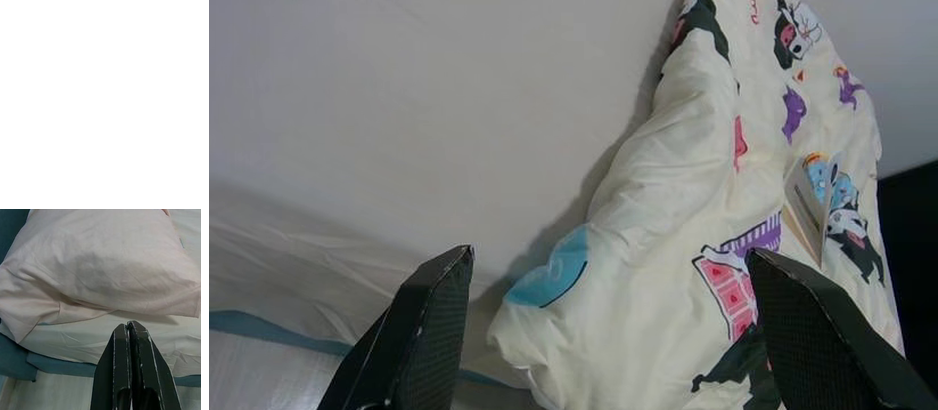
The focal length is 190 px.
So which is further, the spot at (78, 356) or the pink pillow seen at (99, 272)? Answer in a sentence.

From the camera's viewpoint, the farther of the spot at (78, 356) and the pink pillow seen at (99, 272) is the spot at (78, 356).

How far is the spot at (18, 309) to the pink pillow seen at (99, 272)? Answer in a sentence.

The 3D distance between the spot at (18, 309) and the pink pillow seen at (99, 272) comes to 18.6 centimeters.

Depth of the spot at (132, 240) from the viewer? Answer in a sentence.

Measured from the camera, the spot at (132, 240) is 31.6 centimeters away.

Please report the distance between the lens and the spot at (127, 227). Answer in a sentence.

In camera coordinates, the spot at (127, 227) has a depth of 33.6 centimeters.

From this vantage point, how far off is the spot at (31, 266)? Answer in a sentence.

The photo places the spot at (31, 266) at a depth of 32.9 centimeters.

What is the depth value of the spot at (18, 309)? Answer in a sentence.

The camera's distance to the spot at (18, 309) comes out to 38.3 centimeters.

